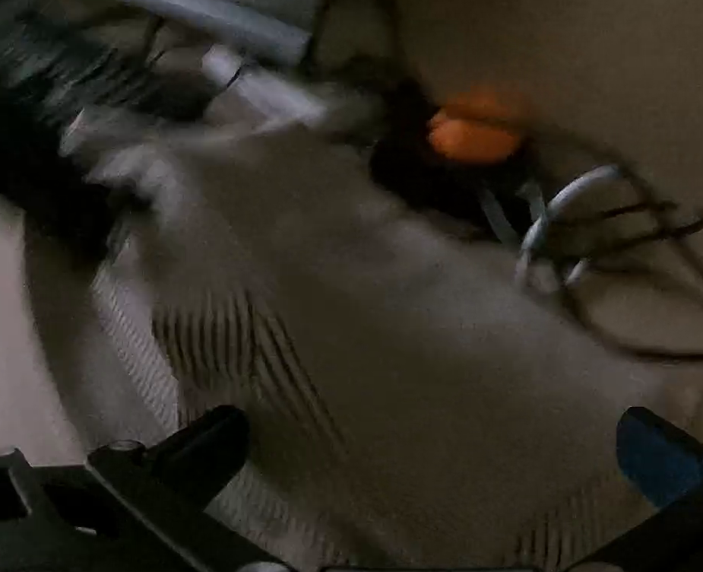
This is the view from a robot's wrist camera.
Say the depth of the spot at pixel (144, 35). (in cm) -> 50.9 cm.
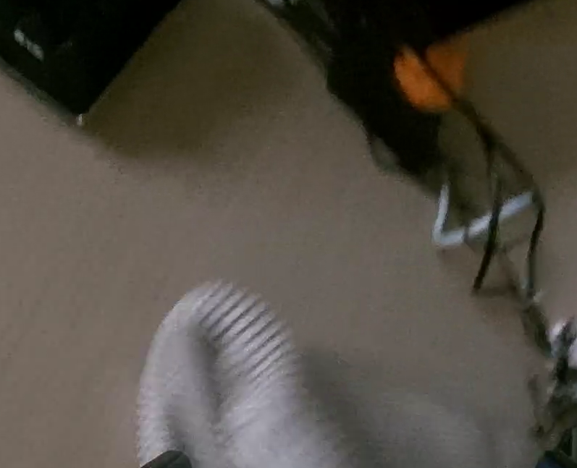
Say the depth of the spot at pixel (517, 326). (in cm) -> 51.0 cm.
